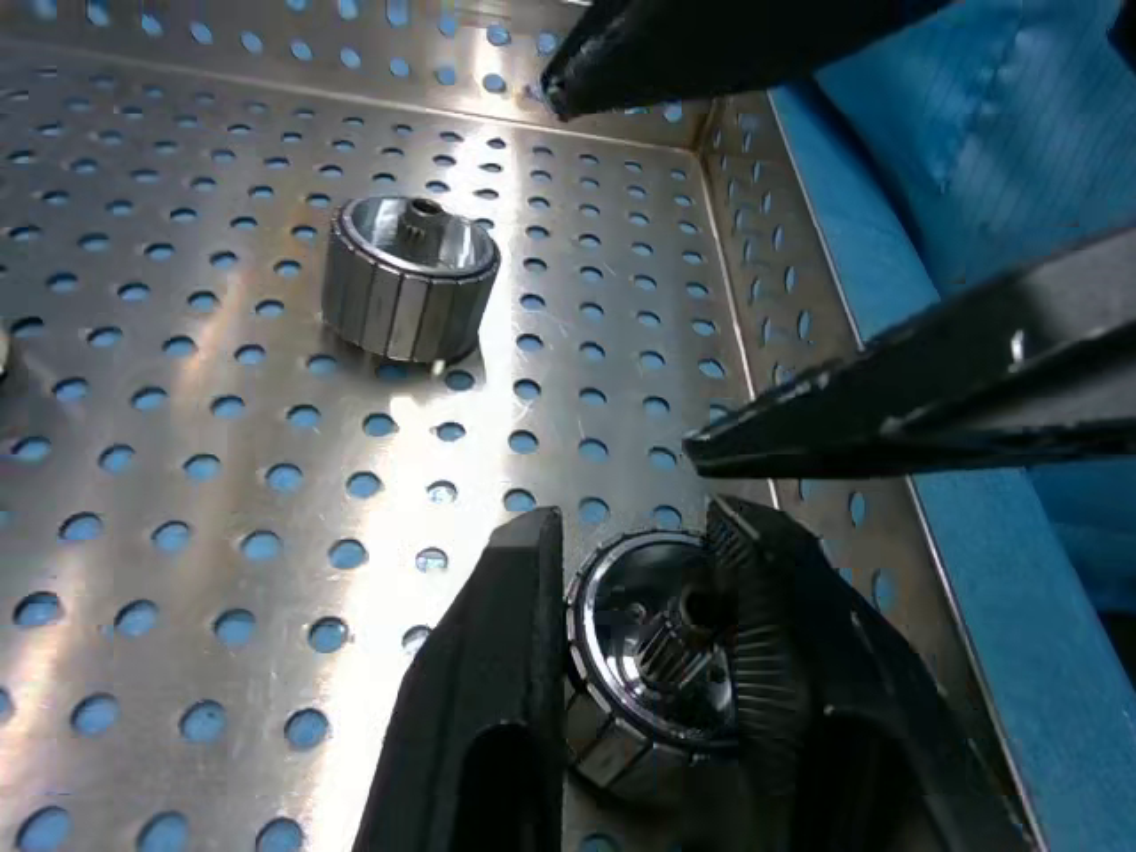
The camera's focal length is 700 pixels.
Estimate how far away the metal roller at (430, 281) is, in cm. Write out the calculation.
True size ≈ 3.7 cm
Endpoints: (327, 268), (491, 290)
Apparent size = √((491 - 327)² + (290 - 268)²) = 165 px
Distance = focal length · true size / apparent size = 700 · 3.7 / 165 = 15.7 cm
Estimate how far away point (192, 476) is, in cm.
14.3
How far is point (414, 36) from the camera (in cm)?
23.6
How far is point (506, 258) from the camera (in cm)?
20.5
